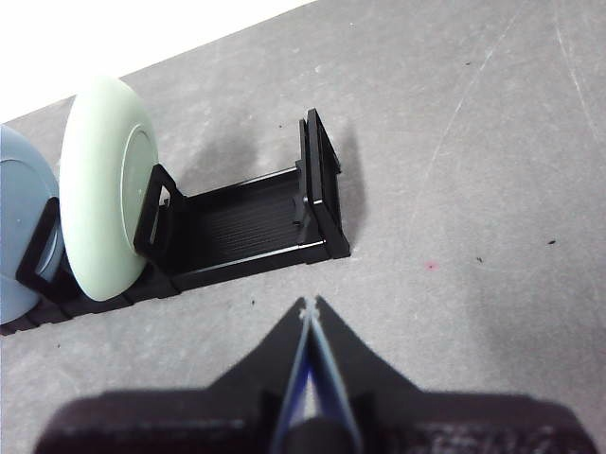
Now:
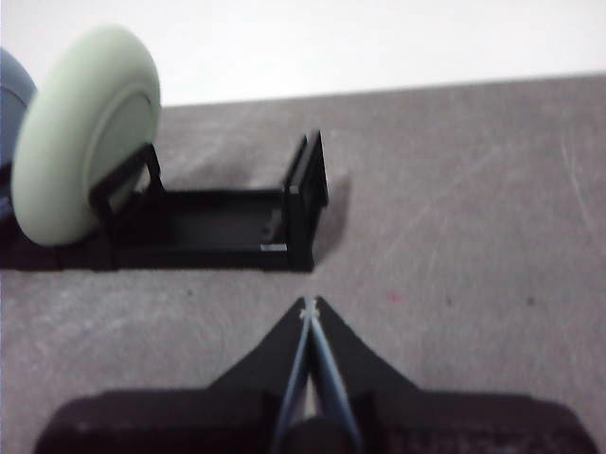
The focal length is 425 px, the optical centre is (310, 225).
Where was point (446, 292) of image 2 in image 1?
[475, 249]
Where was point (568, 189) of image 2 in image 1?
[571, 92]
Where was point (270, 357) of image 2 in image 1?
on the gripper
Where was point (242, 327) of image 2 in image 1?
hidden
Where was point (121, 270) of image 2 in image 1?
[184, 292]
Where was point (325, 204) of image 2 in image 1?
[339, 172]
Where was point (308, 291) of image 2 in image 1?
[354, 277]
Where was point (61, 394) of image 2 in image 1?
hidden
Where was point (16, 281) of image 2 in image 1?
[100, 325]
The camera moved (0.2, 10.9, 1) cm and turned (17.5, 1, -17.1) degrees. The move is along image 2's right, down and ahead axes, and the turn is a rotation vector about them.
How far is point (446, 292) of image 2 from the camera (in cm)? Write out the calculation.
In image 1: (475, 249)
Lens distortion: small
With the camera's turn undone = (475, 249) rotated by (-17.5, -1, 17.1) degrees = (445, 435)
Parallax in y = 435 - 292 = 143 px
Pixels from centre = 435 - 225 = 210 px
Depth = (focal length * move down - pixels from centre * move ahead) / parallax = (425 * 10.9 - 210 * 1) / 143 = (4632.5 - 210) / 143 = 4422.5 / 143 = 30.9 cm
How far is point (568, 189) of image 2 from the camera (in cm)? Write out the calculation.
In image 1: (571, 92)
Lens distortion: small
With the camera's turn undone = (571, 92) rotated by (-17.5, -1, 17.1) degrees = (564, 303)
Parallax in y = 303 - 189 = 114 px
Pixels from centre = 303 - 225 = 78 px
Depth = (focal length * move down - pixels from centre * move ahead) / parallax = (425 * 10.9 - 78 * 1) / 114 = (4632.5 - 78) / 114 = 4554.5 / 114 = 40.0 cm
